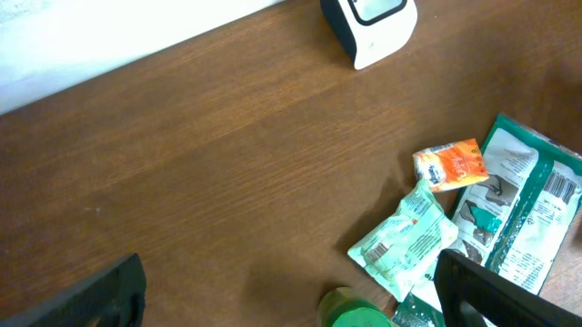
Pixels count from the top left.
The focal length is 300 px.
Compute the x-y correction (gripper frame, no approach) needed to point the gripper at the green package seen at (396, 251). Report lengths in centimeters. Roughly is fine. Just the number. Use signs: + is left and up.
[-12, -17]
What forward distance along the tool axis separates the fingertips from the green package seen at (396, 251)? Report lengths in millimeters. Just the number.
191
